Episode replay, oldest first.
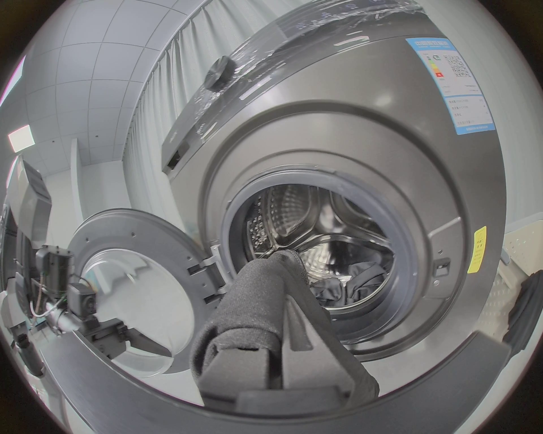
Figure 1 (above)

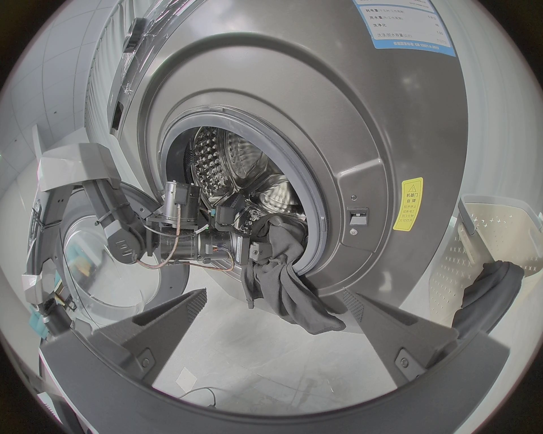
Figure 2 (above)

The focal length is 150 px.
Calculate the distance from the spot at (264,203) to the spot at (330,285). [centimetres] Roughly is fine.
43
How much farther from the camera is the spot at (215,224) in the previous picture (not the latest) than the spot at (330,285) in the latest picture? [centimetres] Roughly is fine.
5
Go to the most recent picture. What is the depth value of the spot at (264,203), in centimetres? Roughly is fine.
61
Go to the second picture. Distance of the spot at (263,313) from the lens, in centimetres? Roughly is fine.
52
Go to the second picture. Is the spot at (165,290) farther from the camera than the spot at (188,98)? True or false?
true
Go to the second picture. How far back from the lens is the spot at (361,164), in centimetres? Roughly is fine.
11
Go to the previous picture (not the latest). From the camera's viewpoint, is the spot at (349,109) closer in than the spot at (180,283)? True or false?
true
